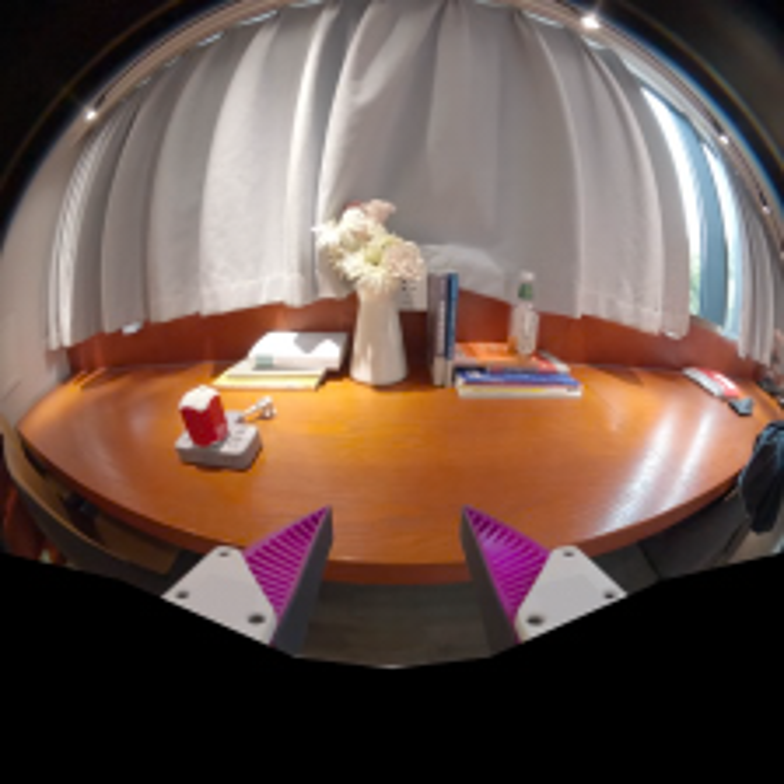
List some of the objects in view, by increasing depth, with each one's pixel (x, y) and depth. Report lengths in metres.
1. red charger: [204, 414]; 0.354 m
2. white flower: [404, 257]; 0.509 m
3. white flower: [327, 236]; 0.510 m
4. white flower: [379, 208]; 0.547 m
5. book: [435, 285]; 0.585 m
6. clear spray bottle: [523, 323]; 0.612 m
7. book: [470, 376]; 0.615 m
8. white vase: [379, 348]; 0.617 m
9. book: [243, 376]; 0.653 m
10. book: [306, 351]; 0.662 m
11. book: [467, 355]; 0.669 m

